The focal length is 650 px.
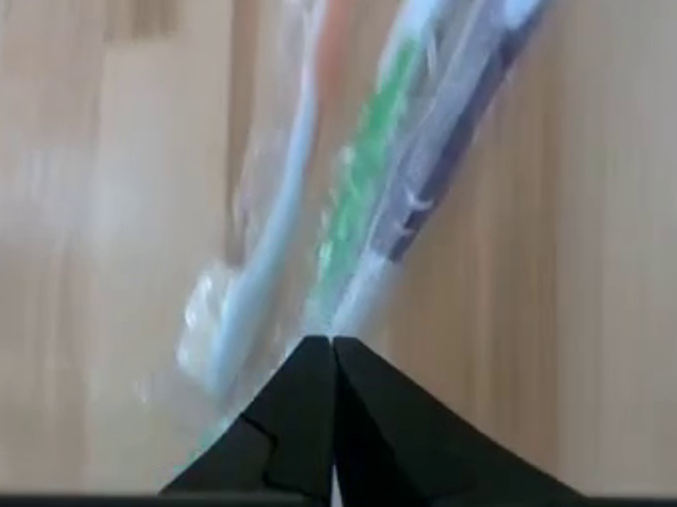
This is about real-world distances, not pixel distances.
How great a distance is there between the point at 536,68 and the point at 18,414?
16.8 cm

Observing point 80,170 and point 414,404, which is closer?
point 414,404

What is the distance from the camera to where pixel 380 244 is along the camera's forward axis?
0.483ft

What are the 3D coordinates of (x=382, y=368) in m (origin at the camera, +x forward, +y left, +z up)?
(0.093, -0.006, -0.016)

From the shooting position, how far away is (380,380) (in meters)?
0.087

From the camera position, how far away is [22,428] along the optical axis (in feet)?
0.604

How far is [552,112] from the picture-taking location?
139 mm

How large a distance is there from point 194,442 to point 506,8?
124mm

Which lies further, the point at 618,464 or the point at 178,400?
the point at 178,400

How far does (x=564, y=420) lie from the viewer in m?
0.135

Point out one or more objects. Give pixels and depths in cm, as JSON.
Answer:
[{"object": "toothbrushes", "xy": [382, 116], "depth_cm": 14.6}]

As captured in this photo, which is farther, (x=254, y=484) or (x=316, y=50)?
(x=316, y=50)

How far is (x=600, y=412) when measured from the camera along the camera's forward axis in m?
0.133

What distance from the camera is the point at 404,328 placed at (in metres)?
0.146

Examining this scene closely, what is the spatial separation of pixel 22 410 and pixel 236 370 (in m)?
0.077

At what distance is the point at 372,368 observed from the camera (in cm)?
9.2

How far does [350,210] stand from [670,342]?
0.224ft

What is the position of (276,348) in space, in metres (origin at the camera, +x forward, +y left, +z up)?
(0.154, 0.015, -0.023)
